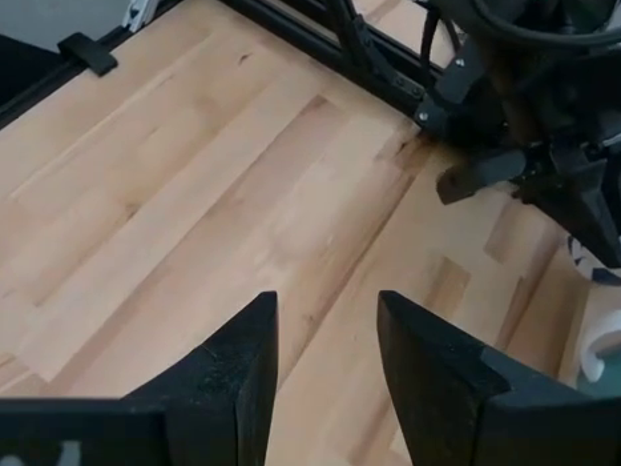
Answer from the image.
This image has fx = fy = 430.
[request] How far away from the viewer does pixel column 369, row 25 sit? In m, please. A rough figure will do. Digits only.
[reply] 0.51
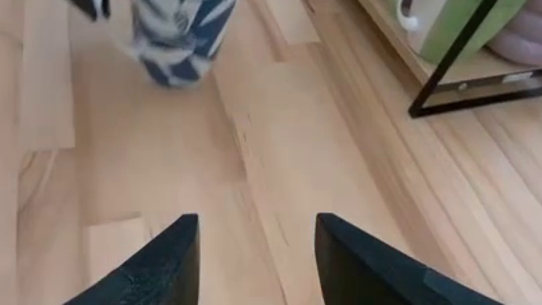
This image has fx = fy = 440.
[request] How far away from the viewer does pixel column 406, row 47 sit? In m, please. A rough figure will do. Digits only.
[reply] 0.45
